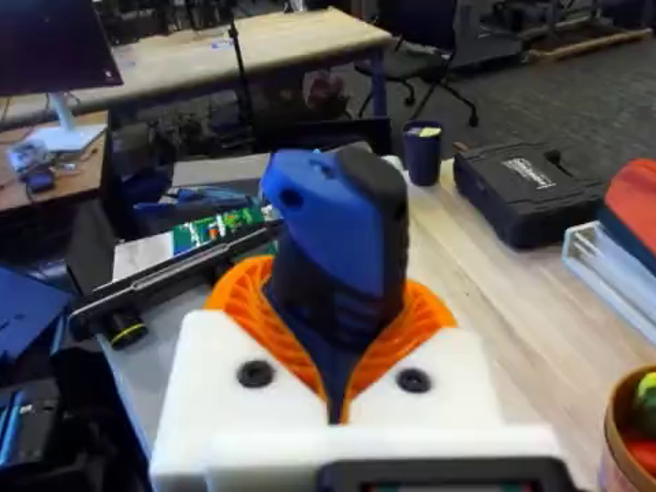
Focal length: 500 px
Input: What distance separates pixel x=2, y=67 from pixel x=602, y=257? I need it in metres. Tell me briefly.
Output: Looks like 1.60 m.
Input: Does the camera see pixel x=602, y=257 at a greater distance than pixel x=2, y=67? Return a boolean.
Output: False
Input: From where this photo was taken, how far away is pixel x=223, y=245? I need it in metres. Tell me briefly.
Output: 0.31 m, roughly.
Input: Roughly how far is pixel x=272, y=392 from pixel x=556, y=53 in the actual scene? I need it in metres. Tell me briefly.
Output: Just about 4.54 m.
